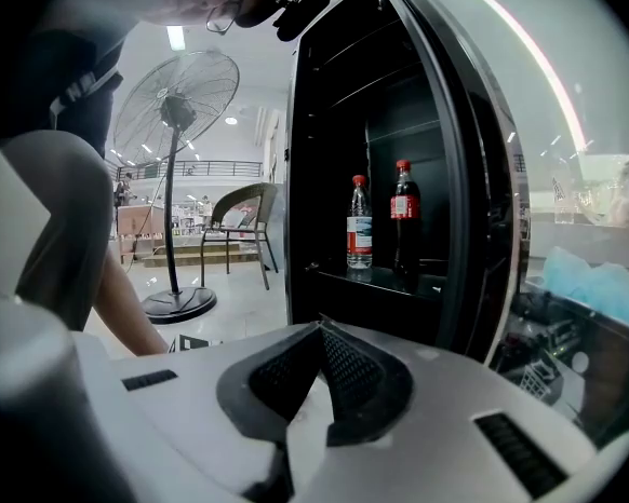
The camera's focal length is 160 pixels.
the point at [439, 161] distance from viewpoint (cm) ... 34.4
distance from the point at [401, 344] to the point at [418, 209] (cm) ... 30.2
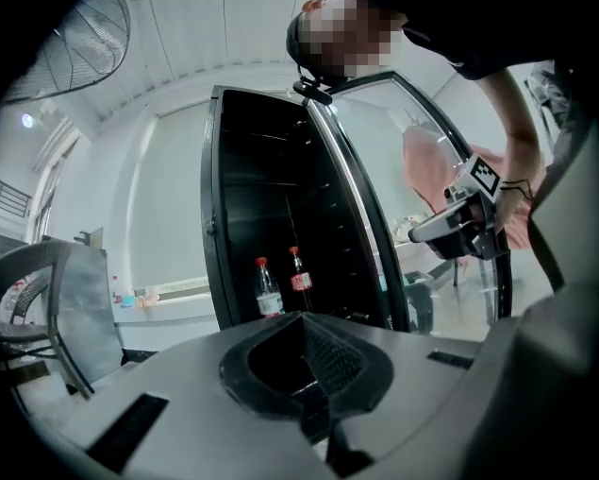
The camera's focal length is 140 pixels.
the point at [399, 200] distance from viewpoint (cm) ... 129.3
distance from the point at [380, 158] to the point at [393, 169] (cm) ... 20.4
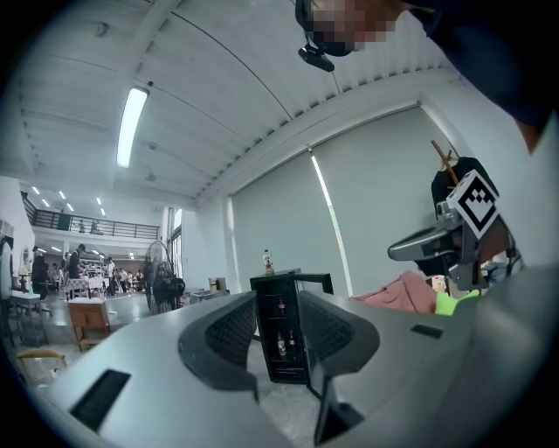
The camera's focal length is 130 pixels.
the point at [187, 133] distance from viewpoint (cm) ... 147.2
distance from the point at [384, 205] to the point at [269, 301] (cm) ... 154.9
